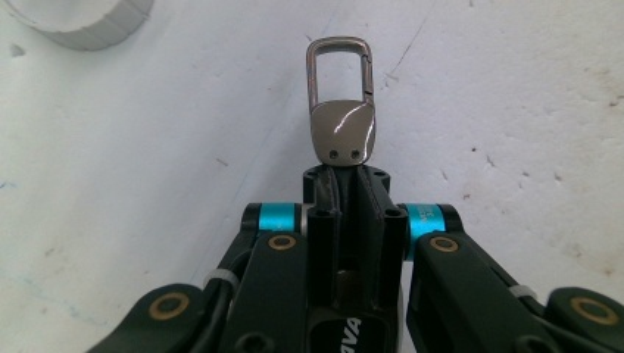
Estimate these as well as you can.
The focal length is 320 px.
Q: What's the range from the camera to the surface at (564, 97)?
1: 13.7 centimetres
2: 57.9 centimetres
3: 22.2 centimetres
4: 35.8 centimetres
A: 1
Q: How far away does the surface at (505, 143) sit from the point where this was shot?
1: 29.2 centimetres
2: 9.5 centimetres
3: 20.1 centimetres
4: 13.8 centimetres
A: 4
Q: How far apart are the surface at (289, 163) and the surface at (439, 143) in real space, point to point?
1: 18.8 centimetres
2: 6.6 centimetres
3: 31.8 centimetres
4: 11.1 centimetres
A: 2
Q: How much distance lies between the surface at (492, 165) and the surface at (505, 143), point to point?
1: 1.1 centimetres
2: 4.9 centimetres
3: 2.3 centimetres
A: 1
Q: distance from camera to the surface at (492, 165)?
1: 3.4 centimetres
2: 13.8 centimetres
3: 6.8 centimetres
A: 2
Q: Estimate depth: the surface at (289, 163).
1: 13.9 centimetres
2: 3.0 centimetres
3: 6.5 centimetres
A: 1
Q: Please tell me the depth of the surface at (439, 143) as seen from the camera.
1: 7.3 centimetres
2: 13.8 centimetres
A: 2
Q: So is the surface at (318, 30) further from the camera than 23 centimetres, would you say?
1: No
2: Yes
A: 1
